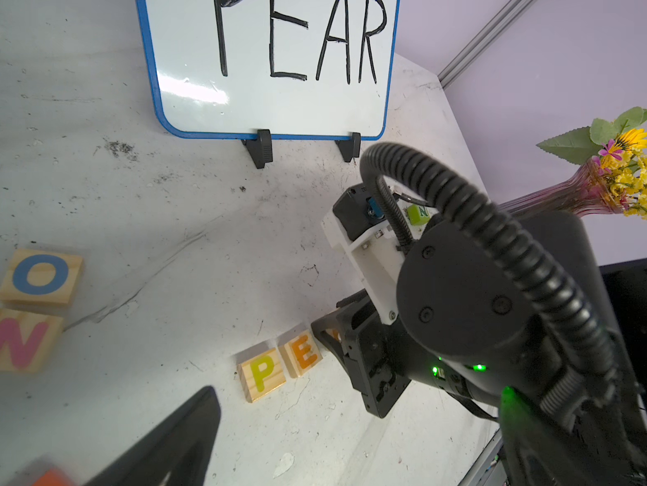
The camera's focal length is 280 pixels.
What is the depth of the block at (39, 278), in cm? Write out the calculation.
Real size ≈ 3.1 cm
Opposite edges: (36, 304), (43, 251)
Size in the image = sqrt((43 - 36)^2 + (304 - 251)^2) = 53 px
Distance from the camera = focal length * real size / size in the image = 280 * 3.1 / 53 = 16.4 cm
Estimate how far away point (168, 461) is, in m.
0.069
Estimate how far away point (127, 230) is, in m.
0.217
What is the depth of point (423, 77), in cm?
71.1
